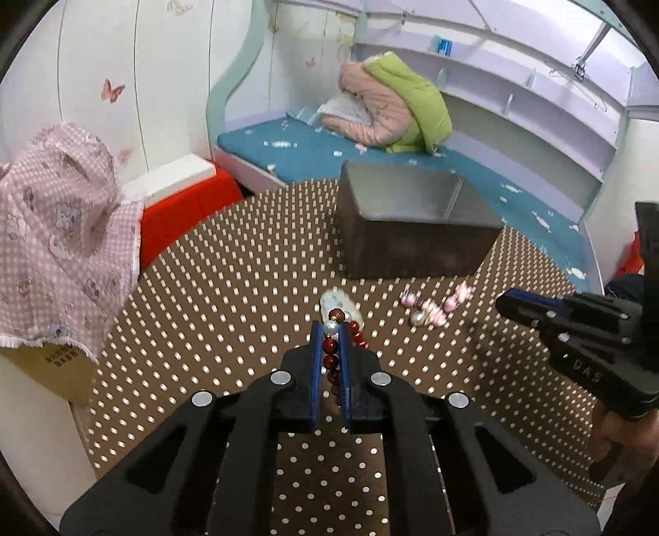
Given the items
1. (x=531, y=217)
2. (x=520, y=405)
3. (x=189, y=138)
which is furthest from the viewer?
(x=189, y=138)

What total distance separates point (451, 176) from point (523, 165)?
146.8 centimetres

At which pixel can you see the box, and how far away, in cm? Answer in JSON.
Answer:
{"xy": [416, 243], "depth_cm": 19.4}

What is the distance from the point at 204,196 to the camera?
3.351ft

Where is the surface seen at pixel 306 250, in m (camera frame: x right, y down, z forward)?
(-0.022, -0.014, 0.241)

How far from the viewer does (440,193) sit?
21.1 cm

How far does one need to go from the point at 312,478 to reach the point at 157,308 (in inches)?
6.88

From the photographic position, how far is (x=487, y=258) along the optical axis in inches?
10.28

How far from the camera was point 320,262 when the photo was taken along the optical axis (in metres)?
0.232

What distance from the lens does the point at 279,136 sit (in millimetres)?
1203

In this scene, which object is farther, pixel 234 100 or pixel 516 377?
pixel 234 100

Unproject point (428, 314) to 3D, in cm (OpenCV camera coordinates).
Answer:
(8.1, 4.1, 19.4)

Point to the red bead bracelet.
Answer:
[331,358]

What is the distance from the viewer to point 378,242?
189 millimetres

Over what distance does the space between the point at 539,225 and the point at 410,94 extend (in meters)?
0.919

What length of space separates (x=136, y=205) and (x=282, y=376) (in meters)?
1.095

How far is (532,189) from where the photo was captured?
115.0 cm

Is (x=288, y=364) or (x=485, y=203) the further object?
(x=485, y=203)

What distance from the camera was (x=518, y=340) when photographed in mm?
184
